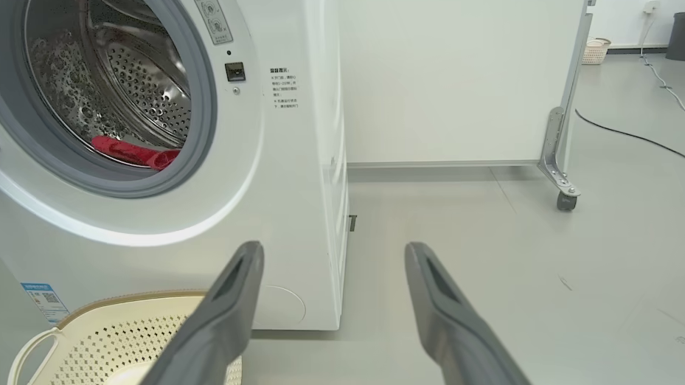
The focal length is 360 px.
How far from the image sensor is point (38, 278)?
56.7 centimetres

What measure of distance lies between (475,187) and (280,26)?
0.856 meters

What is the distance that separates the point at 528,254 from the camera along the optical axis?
2.664 ft

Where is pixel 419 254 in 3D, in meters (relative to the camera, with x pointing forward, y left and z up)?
(0.098, -0.021, -0.017)

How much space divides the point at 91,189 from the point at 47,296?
260mm

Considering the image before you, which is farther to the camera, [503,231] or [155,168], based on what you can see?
[503,231]

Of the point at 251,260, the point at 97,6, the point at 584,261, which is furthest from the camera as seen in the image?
the point at 584,261

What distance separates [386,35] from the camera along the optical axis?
0.920 metres

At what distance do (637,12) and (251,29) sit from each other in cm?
327.3

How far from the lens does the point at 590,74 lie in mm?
2146

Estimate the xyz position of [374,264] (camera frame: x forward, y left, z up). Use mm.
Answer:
(797, -72, -159)

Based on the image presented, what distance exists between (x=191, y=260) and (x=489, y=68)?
835 mm

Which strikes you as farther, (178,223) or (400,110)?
(400,110)

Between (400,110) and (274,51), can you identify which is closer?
(274,51)

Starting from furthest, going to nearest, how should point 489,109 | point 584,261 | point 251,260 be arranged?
point 489,109, point 584,261, point 251,260

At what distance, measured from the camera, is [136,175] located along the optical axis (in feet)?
1.718

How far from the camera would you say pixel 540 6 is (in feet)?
2.859

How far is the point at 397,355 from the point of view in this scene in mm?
584

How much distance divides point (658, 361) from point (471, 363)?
2.365ft

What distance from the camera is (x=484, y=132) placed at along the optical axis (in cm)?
103.6

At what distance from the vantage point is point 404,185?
3.687ft

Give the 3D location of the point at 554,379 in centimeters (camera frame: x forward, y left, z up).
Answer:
(54.2, -32.2, -28.3)

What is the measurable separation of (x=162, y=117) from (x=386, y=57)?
559mm
